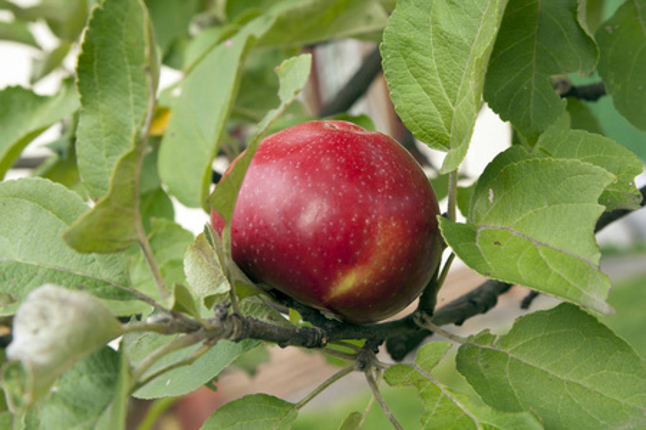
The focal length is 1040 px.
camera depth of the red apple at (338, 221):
0.330 meters.
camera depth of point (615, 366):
0.317 meters.
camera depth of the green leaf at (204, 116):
0.354 meters.
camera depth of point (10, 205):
0.335 meters.
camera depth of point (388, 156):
0.345 meters.
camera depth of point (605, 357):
0.318 meters.
